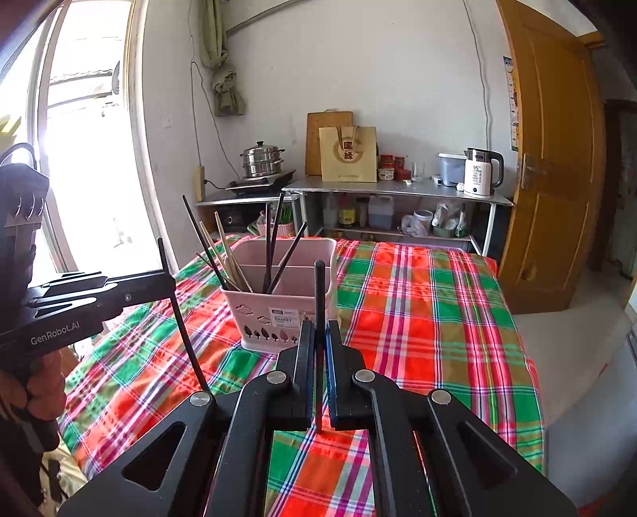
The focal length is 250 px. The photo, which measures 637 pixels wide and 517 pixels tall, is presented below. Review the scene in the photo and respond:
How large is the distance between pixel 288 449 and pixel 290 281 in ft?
0.703

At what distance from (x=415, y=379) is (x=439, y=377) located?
3.3cm

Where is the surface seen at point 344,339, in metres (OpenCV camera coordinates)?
(0.043, 0.110, 0.358)

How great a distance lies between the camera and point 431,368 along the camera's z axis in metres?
0.285

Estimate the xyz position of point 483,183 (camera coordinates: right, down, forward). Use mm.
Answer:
(786, -394, 906)

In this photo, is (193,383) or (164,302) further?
(164,302)

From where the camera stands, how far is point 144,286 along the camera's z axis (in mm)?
134

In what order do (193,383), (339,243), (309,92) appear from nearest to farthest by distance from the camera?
(193,383)
(339,243)
(309,92)

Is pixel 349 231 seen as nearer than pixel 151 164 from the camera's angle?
No

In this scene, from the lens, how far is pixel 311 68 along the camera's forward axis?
1248mm

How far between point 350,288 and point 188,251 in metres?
1.362

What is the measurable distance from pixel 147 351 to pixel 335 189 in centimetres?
106.4

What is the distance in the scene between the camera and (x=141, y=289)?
0.430 ft

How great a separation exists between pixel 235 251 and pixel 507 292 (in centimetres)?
150.4

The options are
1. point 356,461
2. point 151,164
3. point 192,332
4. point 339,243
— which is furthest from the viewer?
point 151,164

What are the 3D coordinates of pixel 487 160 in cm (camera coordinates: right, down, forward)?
(79.7, -49.9, 86.1)

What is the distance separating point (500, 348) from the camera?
28.2cm

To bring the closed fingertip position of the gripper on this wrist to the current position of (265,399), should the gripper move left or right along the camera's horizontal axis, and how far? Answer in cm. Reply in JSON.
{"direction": "left", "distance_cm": 1.7}

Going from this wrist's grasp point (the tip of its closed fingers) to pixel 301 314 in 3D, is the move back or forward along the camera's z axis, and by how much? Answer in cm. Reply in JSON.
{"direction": "forward", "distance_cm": 16.7}

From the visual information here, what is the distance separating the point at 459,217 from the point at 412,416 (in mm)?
1544

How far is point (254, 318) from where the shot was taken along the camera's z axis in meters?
0.320

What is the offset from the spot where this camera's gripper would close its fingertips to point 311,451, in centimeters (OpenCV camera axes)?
(-0.7, 16.4, 8.1)

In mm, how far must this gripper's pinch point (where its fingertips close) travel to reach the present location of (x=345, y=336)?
249

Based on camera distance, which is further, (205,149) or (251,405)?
(205,149)

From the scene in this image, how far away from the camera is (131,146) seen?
97.4 centimetres

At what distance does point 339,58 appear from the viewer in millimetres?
1163

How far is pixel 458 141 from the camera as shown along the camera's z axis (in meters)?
1.203
